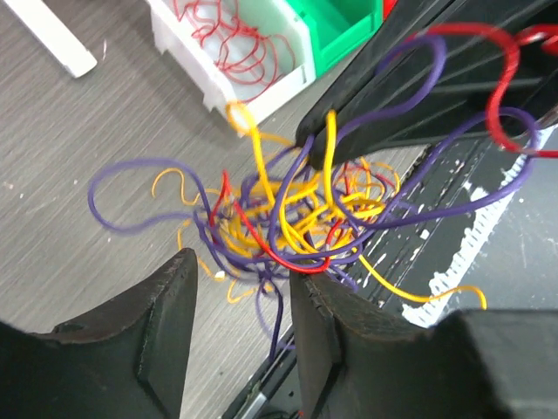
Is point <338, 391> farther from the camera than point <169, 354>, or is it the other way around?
point <169, 354>
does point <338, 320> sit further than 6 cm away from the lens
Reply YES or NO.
YES
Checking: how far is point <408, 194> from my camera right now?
50.1 cm
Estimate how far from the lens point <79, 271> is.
38.1 cm
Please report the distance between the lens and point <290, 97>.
44.5 cm
